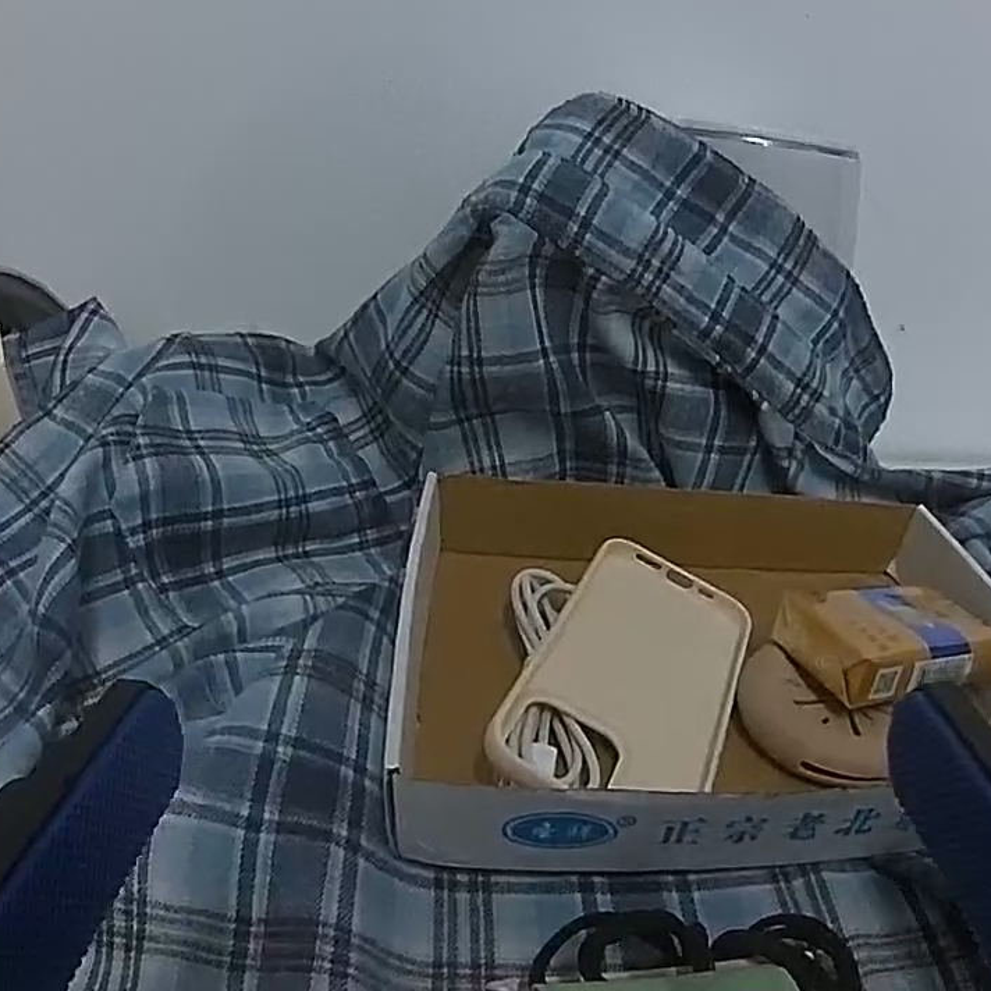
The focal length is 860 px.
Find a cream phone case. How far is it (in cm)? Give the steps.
Pixel: (642, 657)
Edge pixels: (545, 637), (731, 704)
Span in pixels = sqrt((731 - 545)**2 + (704 - 637)**2) = 198 px
Actual span ~ 7.4 cm
Depth = focal length * actual span / span in pixels = 860 * 7.4 / 198 = 32.1 cm
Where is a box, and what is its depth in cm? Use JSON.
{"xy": [479, 532], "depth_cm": 38.2}
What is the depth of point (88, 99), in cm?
45.0
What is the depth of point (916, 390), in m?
0.574
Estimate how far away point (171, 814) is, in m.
0.208
